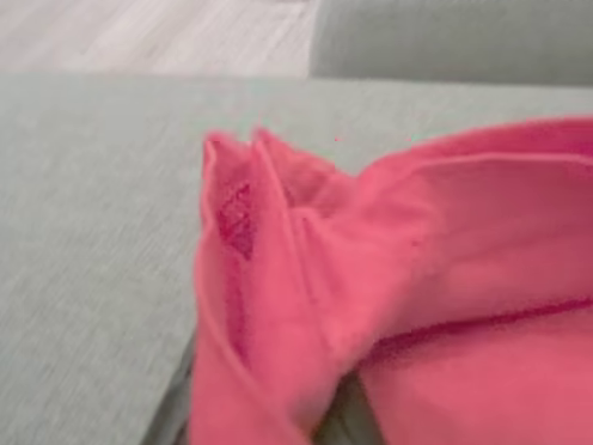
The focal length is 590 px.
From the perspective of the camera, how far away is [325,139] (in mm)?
259

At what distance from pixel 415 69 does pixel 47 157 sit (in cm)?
28.5

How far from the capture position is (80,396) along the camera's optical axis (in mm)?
179

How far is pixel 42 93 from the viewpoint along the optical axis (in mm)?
351

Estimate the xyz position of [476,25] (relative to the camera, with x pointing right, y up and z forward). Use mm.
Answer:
(127, 139, 430)

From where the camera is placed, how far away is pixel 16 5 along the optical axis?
1.456 metres

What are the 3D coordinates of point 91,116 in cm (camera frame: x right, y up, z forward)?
(-11.2, 5.7, 31.6)

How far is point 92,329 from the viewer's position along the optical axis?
198 mm

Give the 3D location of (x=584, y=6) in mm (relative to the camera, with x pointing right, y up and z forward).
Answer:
(188, 141, 400)

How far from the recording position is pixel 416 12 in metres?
0.445

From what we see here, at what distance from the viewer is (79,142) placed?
29.4 cm

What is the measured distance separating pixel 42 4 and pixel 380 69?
1255 millimetres

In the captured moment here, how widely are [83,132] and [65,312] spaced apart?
12.9 centimetres

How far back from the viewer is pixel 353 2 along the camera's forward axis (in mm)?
470

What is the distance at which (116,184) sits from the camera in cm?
26.0

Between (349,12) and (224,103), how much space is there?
8.49 inches
